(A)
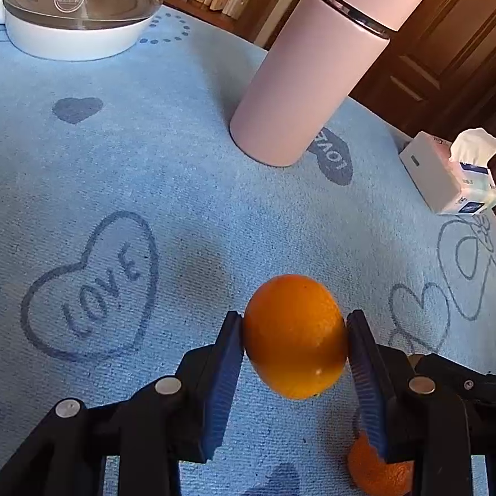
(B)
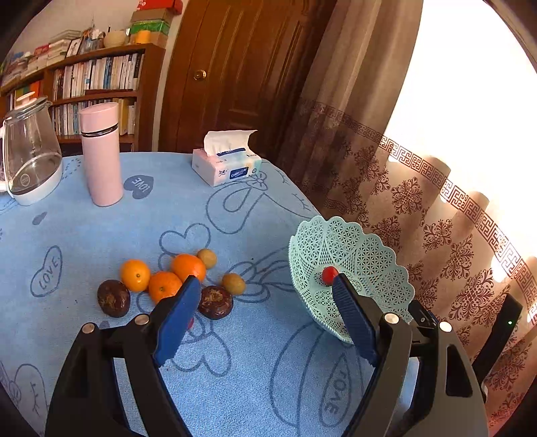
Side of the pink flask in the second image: left.
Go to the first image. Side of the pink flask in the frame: right.
